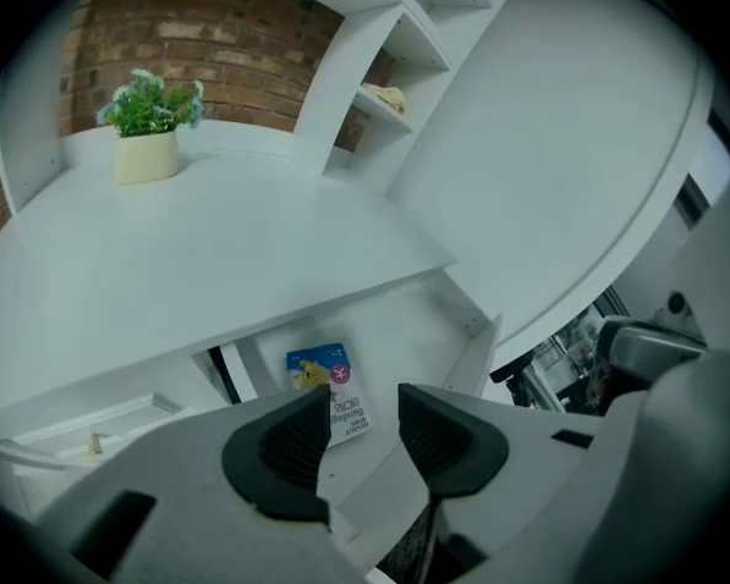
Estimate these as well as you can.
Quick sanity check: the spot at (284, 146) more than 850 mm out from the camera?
nope
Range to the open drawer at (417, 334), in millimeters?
405 mm
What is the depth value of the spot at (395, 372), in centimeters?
31.0 cm
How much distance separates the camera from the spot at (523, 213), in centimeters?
54.6 cm
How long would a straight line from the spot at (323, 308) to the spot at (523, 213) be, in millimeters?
802 mm
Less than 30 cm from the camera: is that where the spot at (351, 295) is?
yep
